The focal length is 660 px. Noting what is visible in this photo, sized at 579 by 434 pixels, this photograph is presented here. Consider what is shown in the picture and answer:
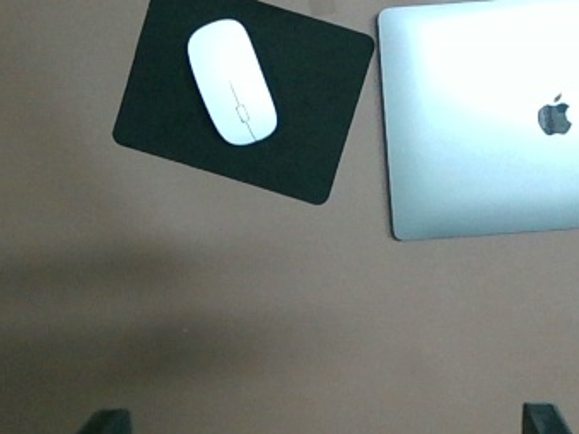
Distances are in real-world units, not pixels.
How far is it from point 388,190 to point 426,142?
56mm

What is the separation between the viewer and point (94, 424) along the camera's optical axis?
5.96 inches

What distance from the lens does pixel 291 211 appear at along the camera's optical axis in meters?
0.623

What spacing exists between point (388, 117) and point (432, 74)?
0.182 ft

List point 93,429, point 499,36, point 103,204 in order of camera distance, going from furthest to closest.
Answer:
point 103,204 > point 499,36 > point 93,429

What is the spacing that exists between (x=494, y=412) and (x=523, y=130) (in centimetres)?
27.1

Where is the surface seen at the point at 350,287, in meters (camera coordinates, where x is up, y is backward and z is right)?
(-0.066, -0.627, 0.059)

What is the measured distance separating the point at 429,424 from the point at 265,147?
1.009ft

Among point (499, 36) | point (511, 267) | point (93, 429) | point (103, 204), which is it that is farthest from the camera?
point (103, 204)

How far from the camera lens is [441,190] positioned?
1.950ft

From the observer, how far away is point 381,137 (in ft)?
1.969

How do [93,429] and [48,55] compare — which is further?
[48,55]

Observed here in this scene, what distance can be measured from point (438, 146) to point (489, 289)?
0.144m

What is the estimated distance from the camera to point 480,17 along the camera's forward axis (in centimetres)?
56.4

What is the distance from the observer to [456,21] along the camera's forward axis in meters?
0.568

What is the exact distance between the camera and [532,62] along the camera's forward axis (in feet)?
1.851

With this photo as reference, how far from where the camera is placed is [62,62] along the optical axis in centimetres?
62.8

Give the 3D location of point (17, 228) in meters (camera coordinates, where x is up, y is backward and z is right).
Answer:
(-0.009, -0.660, -0.253)

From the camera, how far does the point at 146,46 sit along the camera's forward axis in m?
0.615

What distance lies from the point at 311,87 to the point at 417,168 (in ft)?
0.398

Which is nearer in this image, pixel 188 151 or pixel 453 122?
pixel 453 122

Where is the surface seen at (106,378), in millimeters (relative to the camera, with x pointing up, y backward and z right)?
(-154, -673, -173)

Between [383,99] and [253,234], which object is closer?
[383,99]
